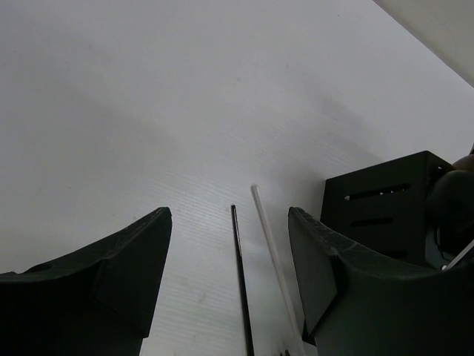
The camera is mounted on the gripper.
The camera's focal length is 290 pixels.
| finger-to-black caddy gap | 7.3 in. |
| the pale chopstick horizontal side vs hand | Right. |
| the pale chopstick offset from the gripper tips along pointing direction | 2.3 in. |
